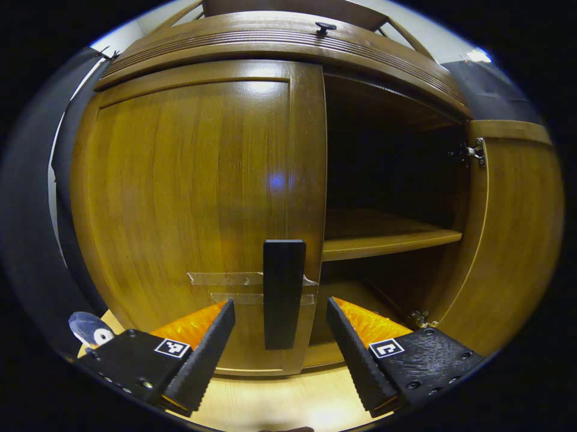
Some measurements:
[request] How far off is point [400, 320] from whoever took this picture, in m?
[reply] 0.338 metres
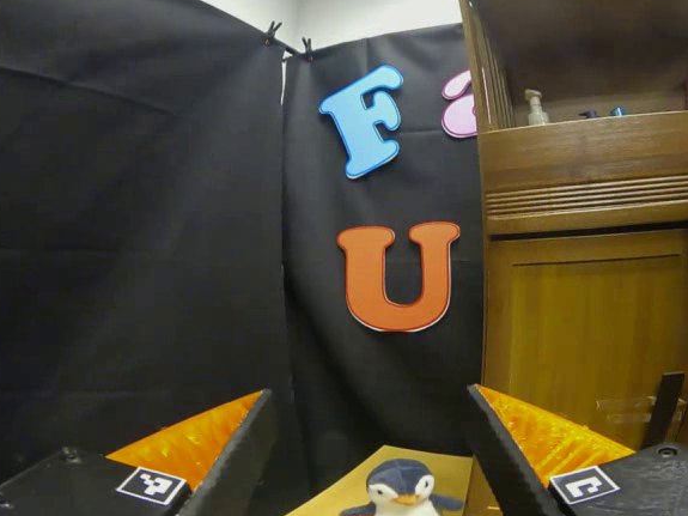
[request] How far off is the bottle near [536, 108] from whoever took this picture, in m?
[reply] 0.640 metres
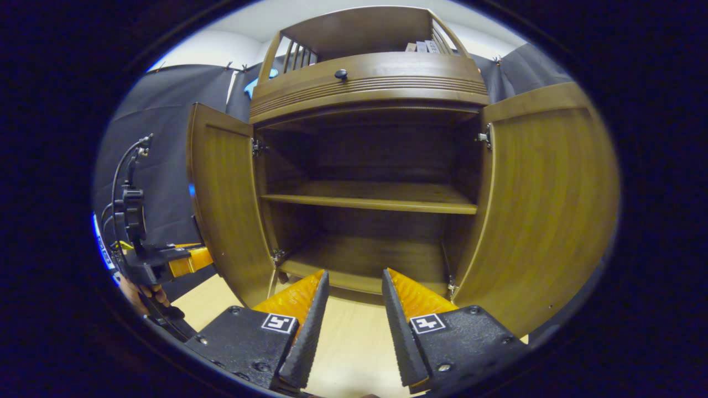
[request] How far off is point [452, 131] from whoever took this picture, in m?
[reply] 0.472 metres
